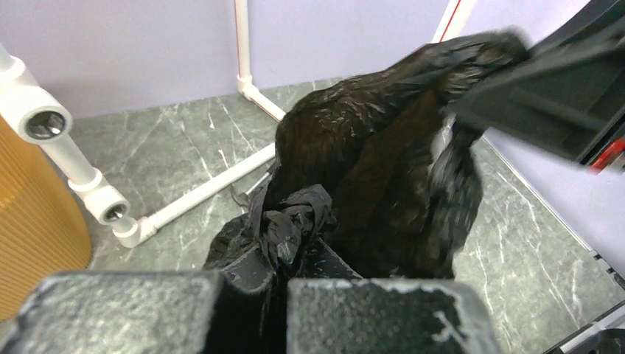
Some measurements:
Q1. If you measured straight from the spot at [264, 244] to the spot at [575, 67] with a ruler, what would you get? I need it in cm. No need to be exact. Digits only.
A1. 18

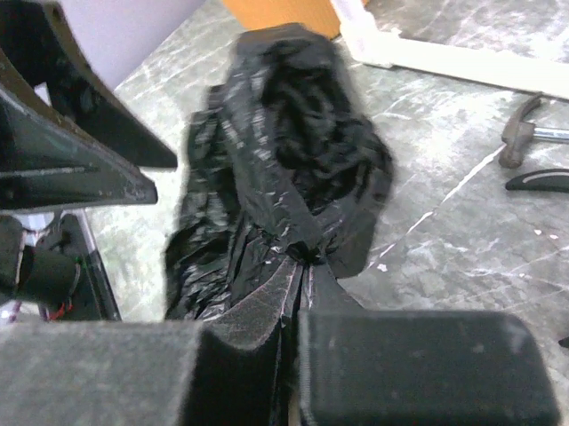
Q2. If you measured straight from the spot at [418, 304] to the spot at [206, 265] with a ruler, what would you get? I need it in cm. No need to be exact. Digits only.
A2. 18

